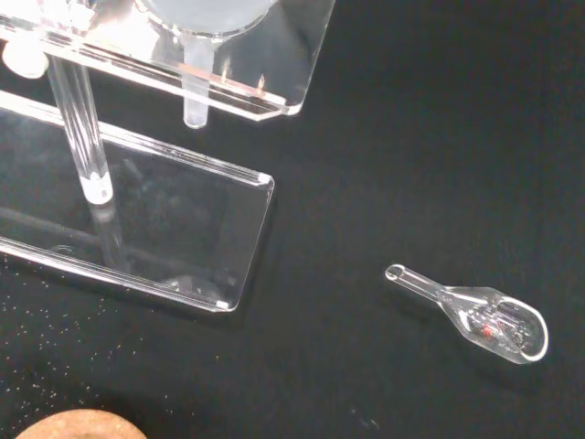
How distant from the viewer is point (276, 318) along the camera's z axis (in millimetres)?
333

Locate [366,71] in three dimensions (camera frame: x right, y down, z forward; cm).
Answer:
(5.4, -11.4, 42.8)

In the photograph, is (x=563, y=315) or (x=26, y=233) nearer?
(x=26, y=233)

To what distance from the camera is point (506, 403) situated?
33.9 cm

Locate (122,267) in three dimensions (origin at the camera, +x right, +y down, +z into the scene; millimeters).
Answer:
(-100, 27, 327)

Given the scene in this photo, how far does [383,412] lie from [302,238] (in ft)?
0.378

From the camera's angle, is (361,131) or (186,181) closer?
(186,181)

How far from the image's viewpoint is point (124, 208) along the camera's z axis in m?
0.342

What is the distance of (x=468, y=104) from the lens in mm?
434

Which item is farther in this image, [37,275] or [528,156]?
[528,156]

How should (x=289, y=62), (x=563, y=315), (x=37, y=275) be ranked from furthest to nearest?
(x=563, y=315), (x=37, y=275), (x=289, y=62)

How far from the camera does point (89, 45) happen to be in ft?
0.553

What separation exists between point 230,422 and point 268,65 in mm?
206

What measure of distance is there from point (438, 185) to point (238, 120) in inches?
5.83

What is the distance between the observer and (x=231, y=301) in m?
0.331

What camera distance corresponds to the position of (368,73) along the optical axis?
428mm

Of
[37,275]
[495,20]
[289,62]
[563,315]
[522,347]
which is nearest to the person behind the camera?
[289,62]

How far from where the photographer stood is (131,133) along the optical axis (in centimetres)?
36.5

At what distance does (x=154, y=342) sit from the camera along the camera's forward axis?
31.4 cm

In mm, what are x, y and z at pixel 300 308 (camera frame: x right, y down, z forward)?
(3, 54, 338)

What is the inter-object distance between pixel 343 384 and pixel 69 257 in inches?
6.85

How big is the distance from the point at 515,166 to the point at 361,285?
0.160 m
